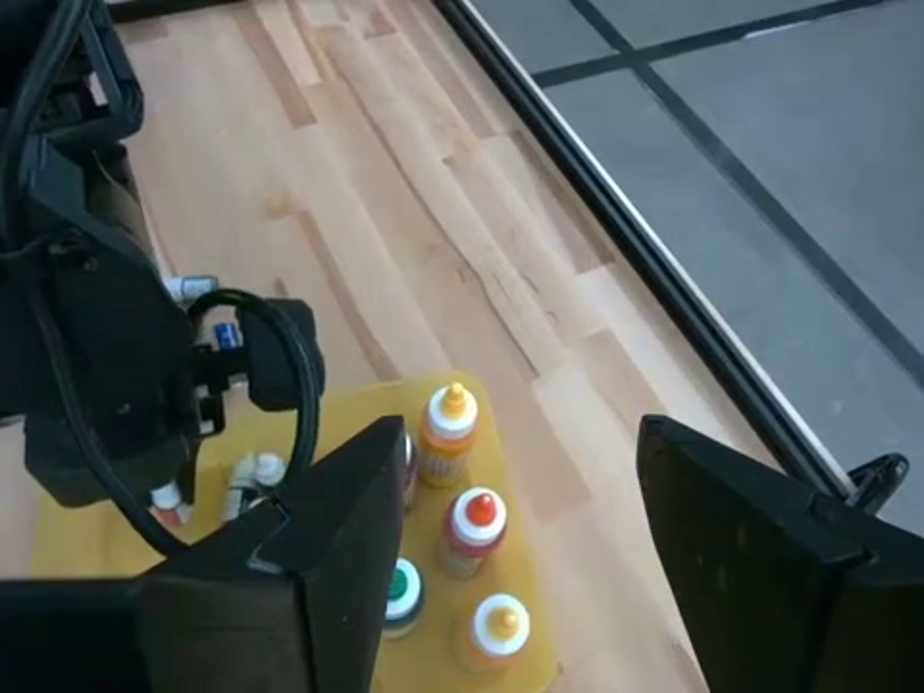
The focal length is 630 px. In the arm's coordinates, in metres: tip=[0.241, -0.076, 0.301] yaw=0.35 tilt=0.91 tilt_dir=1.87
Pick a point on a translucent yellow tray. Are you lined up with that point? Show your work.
Translucent yellow tray: at (87, 545)
Where the gripper would land, going straight down: (468, 625)
Error right in the image: about -0.231 m
Error up in the image: about 0.051 m
Image right, in the arm's axes = (cos(yaw), sin(yaw)) = (cos(0.35), sin(0.35)) = (0.939, 0.343)
Image up, in the arm's axes = (-sin(yaw), cos(yaw)) = (-0.343, 0.939)
Move = error right * image right + error up * image up = -0.231 * (0.939, 0.343) + 0.051 * (-0.343, 0.939) = (-0.234, -0.031) m
Goal = tip + move = (0.241, -0.076) + (-0.234, -0.031) = (0.007, -0.107) m
Length of the move = sqrt((-0.234)^2 + (-0.031)^2) = 0.236 m
Lined up (within 0.02 m)? 0.236 >= 0.02, so no
